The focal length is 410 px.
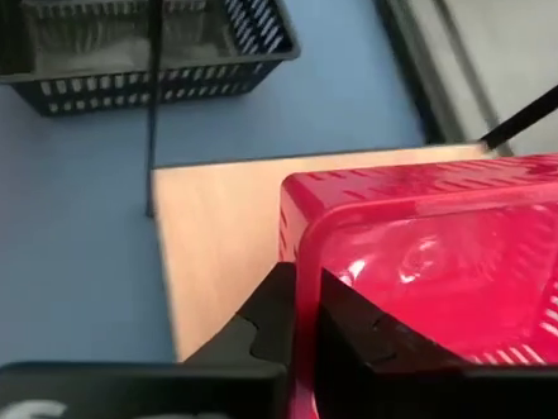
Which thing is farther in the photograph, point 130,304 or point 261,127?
point 261,127

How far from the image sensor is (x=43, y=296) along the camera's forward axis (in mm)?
187

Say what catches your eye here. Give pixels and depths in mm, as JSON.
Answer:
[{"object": "shelf board", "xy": [215, 231], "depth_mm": 185}]

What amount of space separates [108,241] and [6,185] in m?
0.057

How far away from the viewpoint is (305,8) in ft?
1.030

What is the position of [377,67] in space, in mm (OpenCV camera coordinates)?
(75, -109, 318)

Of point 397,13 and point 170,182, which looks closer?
point 170,182

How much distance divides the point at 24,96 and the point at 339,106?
19.5 centimetres

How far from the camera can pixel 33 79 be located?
0.176m

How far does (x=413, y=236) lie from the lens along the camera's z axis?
14.3 cm

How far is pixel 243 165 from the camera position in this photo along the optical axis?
202 millimetres

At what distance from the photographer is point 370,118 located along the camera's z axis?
0.296 m

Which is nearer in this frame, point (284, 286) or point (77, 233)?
point (284, 286)

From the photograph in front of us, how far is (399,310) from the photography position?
15.3cm

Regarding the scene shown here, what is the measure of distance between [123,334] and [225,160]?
4.45 inches

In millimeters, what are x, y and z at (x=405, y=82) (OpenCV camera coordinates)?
(97, -97, 320)

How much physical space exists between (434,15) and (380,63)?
1485 millimetres

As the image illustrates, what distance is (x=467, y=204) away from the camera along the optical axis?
83 millimetres
